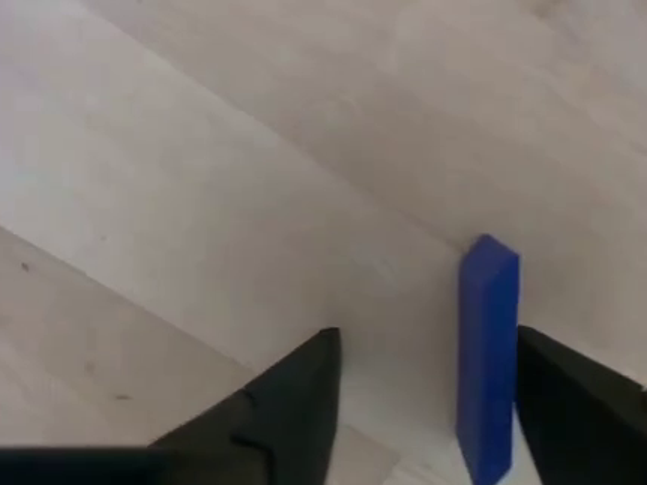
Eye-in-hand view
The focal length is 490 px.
Side offset from my fingertips to the slim blue eraser at column 487, row 359? A rough figure will do. Looks like 1 centimeter right.
